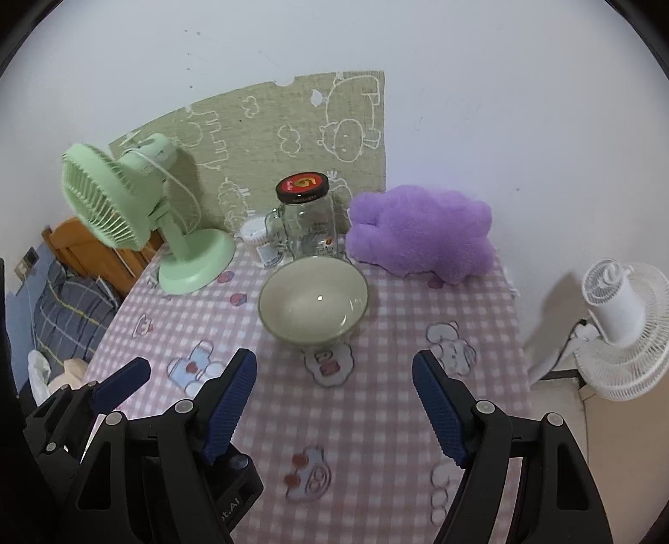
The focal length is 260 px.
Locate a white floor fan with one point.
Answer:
(626, 326)

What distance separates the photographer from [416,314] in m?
0.342

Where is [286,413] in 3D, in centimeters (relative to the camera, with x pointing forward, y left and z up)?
(26.6, 5.4, -16.0)

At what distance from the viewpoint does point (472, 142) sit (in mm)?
318

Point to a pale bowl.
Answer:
[312, 302]

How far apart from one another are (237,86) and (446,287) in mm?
444

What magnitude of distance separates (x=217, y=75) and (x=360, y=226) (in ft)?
1.119

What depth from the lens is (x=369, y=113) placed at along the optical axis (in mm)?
325

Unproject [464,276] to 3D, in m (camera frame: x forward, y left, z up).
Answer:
(0.356, -0.192, -0.006)

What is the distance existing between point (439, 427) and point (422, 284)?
0.316 meters

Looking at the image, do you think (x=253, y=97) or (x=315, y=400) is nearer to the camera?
(x=315, y=400)

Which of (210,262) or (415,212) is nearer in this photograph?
(415,212)

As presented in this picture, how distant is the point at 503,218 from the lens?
39.1cm

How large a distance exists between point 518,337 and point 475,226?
169mm

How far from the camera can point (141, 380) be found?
0.130 meters

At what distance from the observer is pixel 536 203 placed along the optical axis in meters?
0.349

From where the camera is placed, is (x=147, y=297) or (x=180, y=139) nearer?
(x=180, y=139)

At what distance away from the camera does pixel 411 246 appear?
1.159 feet

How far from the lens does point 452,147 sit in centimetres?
33.3
